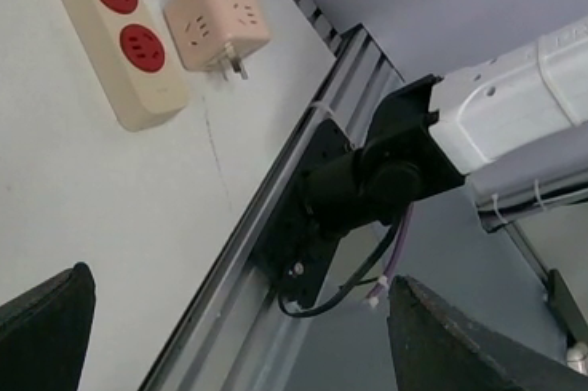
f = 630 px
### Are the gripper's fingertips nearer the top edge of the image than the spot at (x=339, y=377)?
yes

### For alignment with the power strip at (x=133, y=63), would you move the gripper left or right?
left

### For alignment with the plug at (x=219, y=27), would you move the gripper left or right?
left

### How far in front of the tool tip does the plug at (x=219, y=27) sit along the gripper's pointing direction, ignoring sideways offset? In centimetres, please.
32

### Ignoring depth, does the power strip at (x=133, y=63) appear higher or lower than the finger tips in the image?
higher

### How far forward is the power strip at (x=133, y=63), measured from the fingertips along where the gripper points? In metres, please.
0.27

